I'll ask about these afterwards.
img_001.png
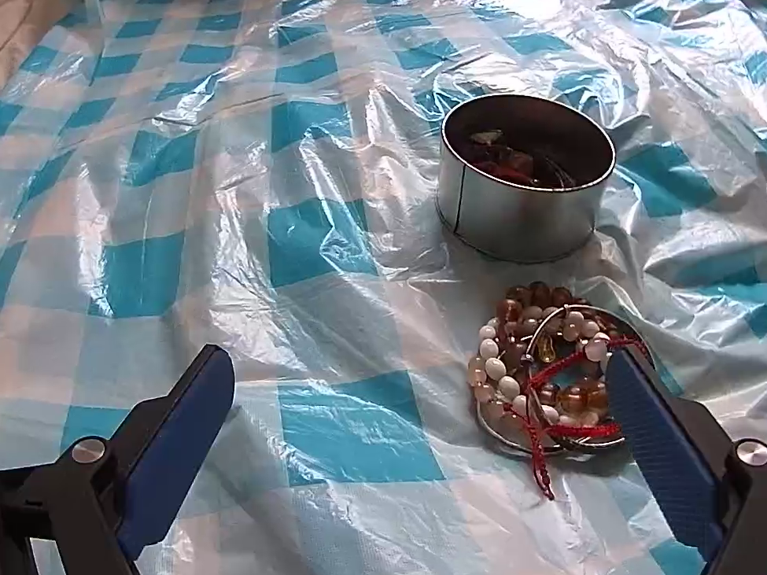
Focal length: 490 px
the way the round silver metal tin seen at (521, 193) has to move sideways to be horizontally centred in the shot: left.
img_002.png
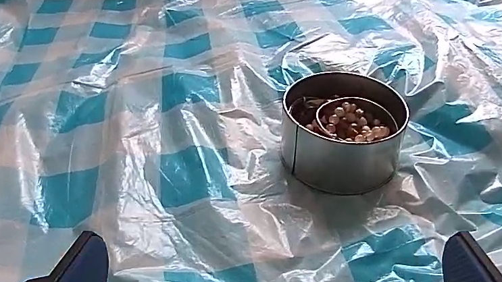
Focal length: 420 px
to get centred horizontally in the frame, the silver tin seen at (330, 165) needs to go left.
